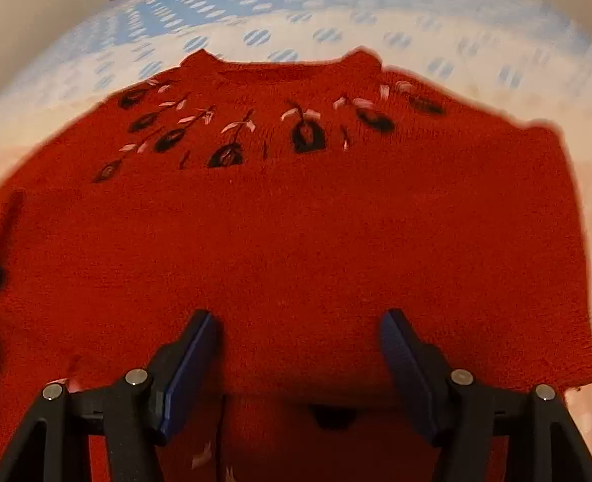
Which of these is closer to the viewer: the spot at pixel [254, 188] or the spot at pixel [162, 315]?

the spot at pixel [162, 315]

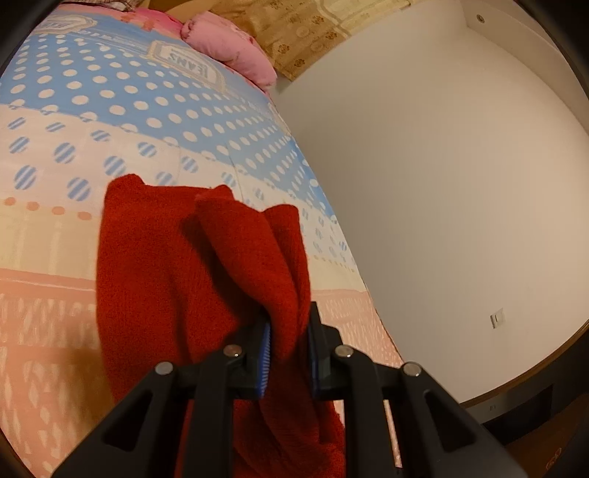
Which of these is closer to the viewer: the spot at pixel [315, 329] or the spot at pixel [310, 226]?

the spot at pixel [315, 329]

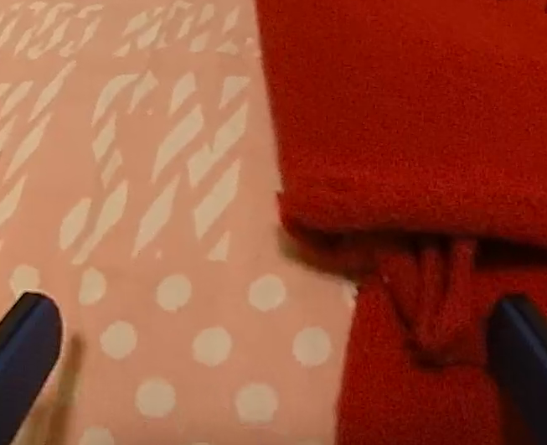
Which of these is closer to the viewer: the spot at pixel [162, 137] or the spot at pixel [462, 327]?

the spot at pixel [462, 327]

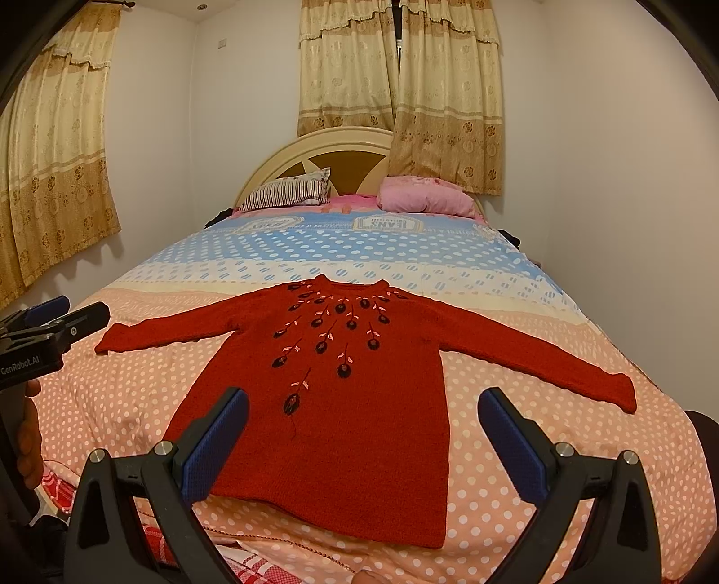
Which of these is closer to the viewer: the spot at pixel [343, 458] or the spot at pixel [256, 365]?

the spot at pixel [343, 458]

